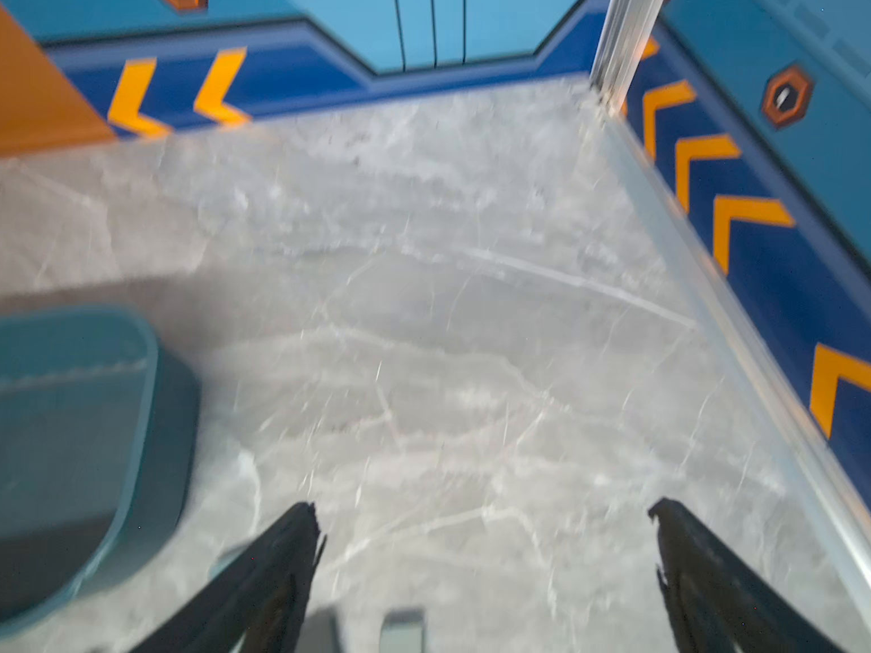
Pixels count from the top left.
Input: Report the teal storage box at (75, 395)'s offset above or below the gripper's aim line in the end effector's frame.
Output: down 8.9 cm
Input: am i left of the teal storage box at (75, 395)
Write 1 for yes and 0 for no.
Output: 0
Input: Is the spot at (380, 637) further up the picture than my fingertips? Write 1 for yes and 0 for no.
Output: 0
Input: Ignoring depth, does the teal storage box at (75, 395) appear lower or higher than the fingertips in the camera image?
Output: higher
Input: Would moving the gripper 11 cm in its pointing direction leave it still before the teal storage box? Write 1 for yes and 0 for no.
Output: 1
